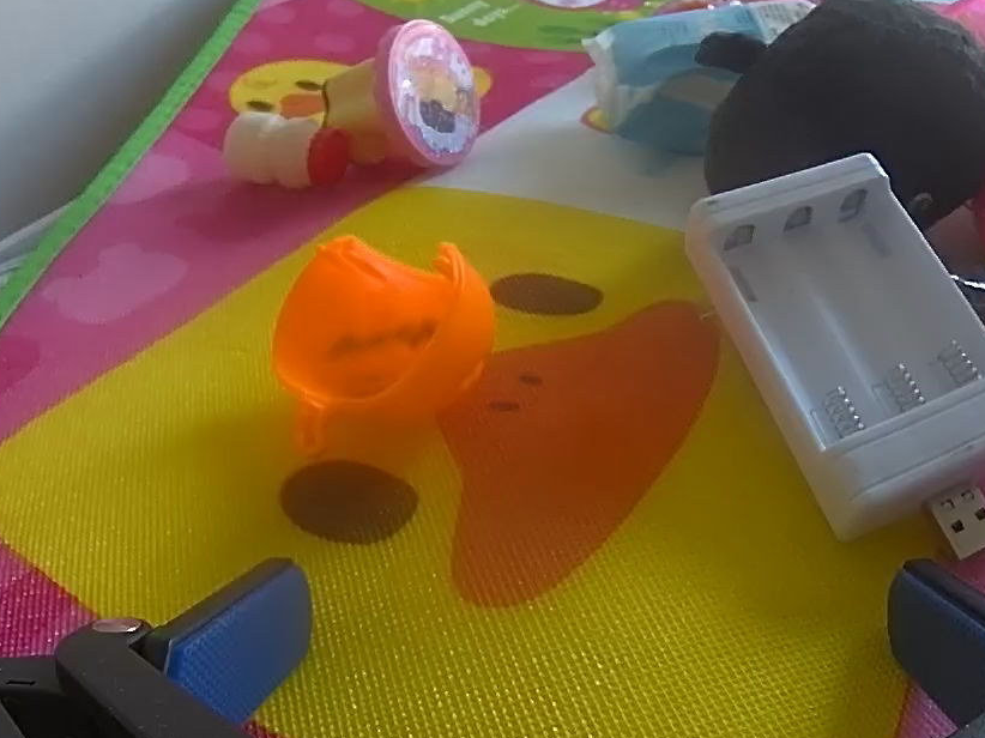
Prompt: If the toy is going to bump into the white battery charger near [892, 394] by moving sideways, it has to move which way in the picture, left or right?
Response: Right

Prompt: To tow the white battery charger over to the toy, which way should the robot drag it, right or left?
Response: Left

